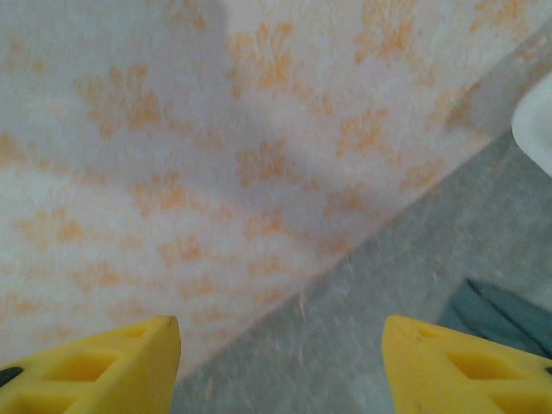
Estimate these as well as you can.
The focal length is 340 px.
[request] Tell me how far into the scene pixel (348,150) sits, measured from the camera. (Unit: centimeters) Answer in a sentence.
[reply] Pixel (348,150) has a depth from the camera of 31.8 centimeters.
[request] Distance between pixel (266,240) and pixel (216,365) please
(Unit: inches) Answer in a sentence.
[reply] The distance from pixel (266,240) to pixel (216,365) is 13.7 inches.
